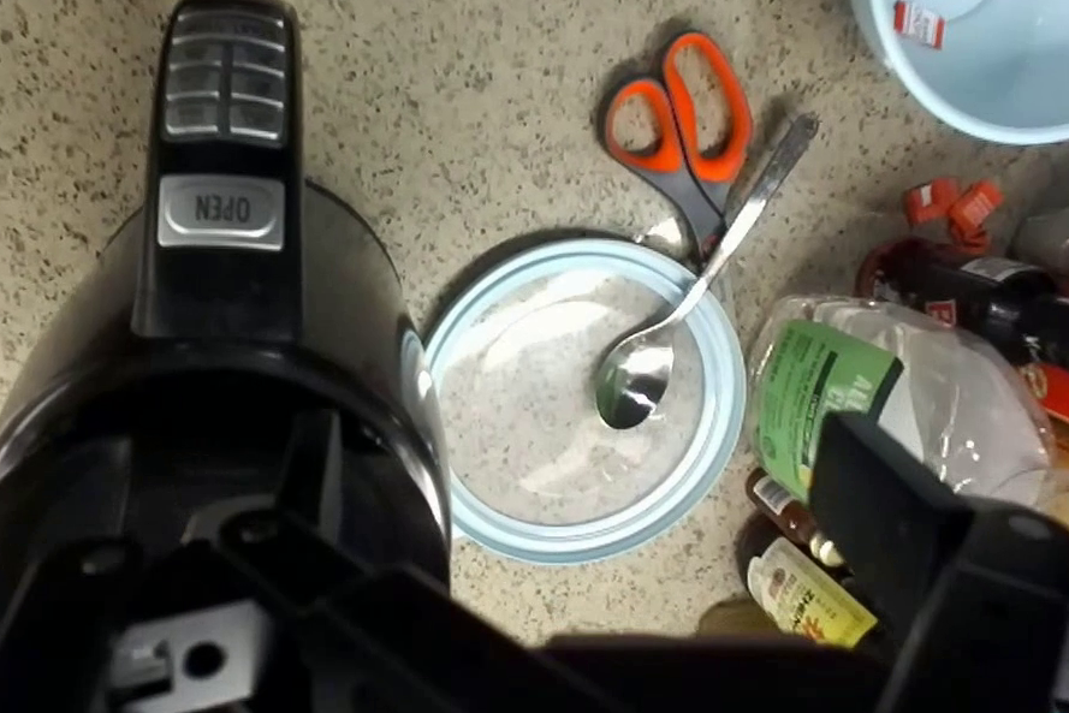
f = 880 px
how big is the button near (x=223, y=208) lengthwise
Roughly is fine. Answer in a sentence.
Based on the photo, the length of the button near (x=223, y=208) is estimated at 1 inch.
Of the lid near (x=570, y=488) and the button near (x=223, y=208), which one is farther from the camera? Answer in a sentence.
Out of the button near (x=223, y=208) and the lid near (x=570, y=488), the one further from the camera is the lid.
